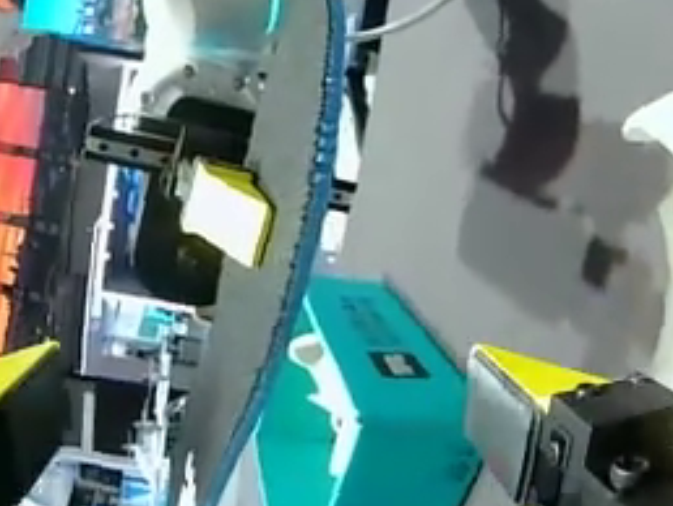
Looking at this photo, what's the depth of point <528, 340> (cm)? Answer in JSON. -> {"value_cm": 47.1}
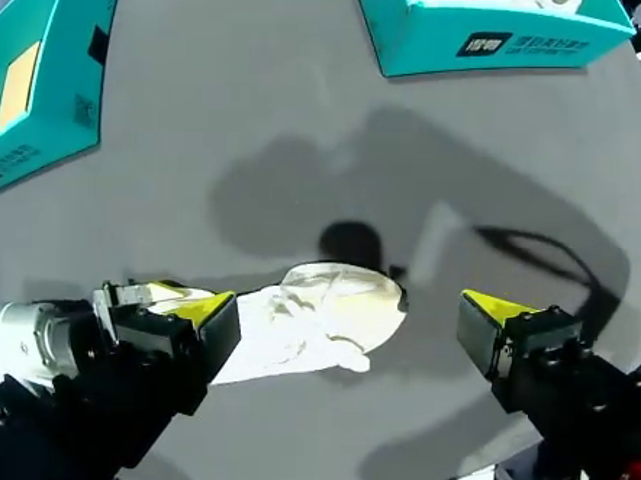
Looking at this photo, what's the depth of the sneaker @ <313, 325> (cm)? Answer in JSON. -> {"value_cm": 26.0}
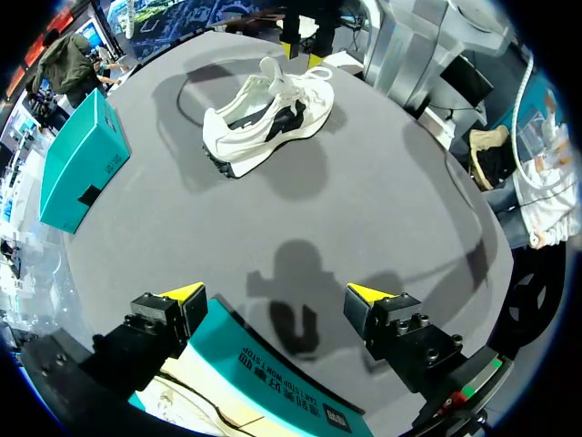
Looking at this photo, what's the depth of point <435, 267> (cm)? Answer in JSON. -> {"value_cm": 27.7}
